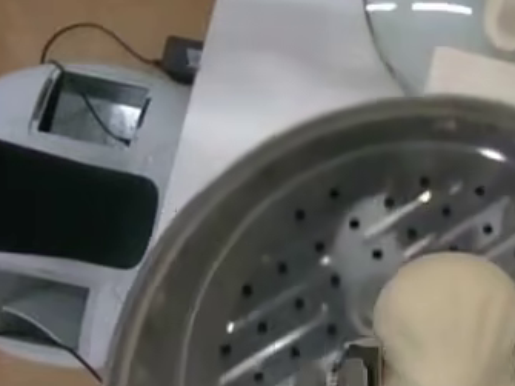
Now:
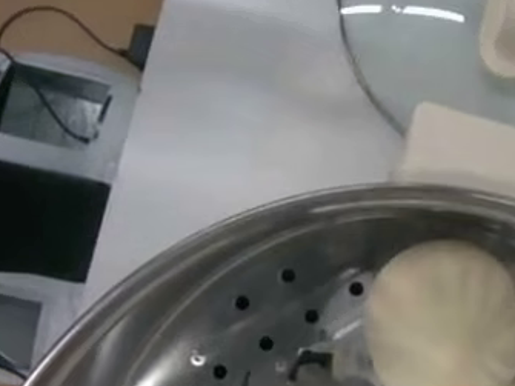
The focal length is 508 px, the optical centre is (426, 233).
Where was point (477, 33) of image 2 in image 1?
[482, 12]
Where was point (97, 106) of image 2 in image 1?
[136, 110]
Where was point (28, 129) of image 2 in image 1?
[74, 133]
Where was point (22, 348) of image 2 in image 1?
[71, 332]
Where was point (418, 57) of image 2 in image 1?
[433, 35]
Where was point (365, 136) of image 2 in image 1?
hidden
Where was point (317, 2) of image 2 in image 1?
out of view
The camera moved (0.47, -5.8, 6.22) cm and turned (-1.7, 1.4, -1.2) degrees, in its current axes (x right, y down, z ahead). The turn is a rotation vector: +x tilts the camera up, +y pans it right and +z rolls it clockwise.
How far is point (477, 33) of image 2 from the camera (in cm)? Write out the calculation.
Match in image 1: (482, 12)
Lens distortion: small
Corrected for the turn = (482, 12) rotated by (1.7, -1.4, 1.2) degrees = (475, -4)
Shift in y = -4 - 33 = -37 px
Pixels from centre = -4 - 233 = -237 px
Depth = (focal length * move down - pixels from centre * move ahead) / shift = (508 * (-5.8) - (-237) * 6.22) / (-37) = (-2946.4 - (-1474.14)) / (-37) = -1472.26 / (-37) = 39.8 cm
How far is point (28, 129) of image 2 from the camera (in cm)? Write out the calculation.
Match in image 1: (74, 133)
Lens distortion: too large to triangulate
Estimated depth: about 89.7 cm
